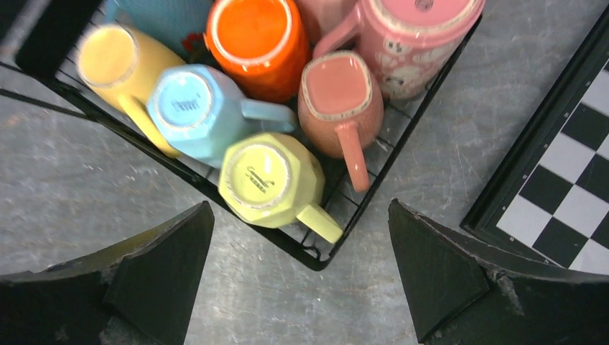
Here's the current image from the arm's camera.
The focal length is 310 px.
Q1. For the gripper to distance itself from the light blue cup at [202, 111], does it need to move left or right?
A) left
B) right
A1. B

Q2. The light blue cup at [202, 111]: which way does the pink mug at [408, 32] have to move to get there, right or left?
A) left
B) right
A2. A

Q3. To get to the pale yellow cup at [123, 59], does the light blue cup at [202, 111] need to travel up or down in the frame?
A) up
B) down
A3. A

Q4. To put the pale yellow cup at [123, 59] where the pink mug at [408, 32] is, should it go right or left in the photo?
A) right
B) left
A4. A

